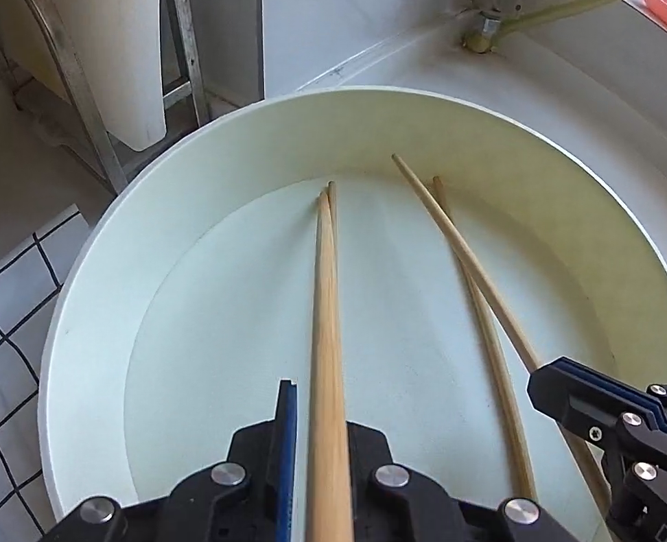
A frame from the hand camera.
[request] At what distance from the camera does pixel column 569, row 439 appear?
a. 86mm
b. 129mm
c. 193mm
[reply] b
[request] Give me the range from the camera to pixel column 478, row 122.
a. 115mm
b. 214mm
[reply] b
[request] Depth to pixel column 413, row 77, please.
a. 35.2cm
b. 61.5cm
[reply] a
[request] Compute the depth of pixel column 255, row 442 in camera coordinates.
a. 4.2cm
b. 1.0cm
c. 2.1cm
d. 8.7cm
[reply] d
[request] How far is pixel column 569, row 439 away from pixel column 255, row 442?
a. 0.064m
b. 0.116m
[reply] b
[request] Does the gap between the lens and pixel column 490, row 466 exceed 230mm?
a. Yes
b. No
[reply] b
